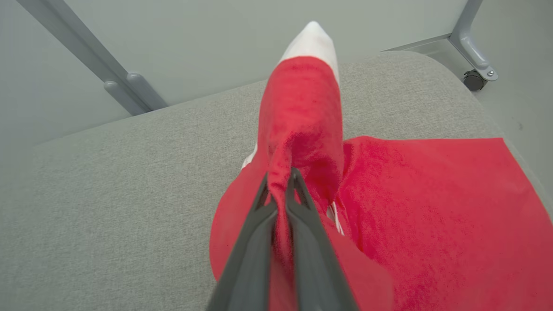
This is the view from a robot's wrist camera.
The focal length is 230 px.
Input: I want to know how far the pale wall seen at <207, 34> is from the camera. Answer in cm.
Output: 54.9 centimetres
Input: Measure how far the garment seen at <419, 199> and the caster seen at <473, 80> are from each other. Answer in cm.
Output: 71.9 centimetres
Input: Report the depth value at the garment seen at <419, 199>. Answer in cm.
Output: 19.3 centimetres
